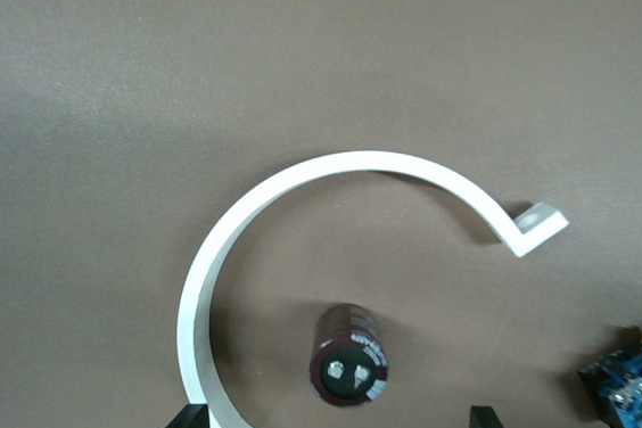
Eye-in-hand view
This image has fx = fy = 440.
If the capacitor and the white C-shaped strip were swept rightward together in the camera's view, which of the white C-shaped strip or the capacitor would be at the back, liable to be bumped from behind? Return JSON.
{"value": "the white C-shaped strip"}
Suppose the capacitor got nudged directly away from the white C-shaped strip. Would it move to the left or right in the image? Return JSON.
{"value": "right"}
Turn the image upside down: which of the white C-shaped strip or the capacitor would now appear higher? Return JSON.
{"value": "the capacitor"}
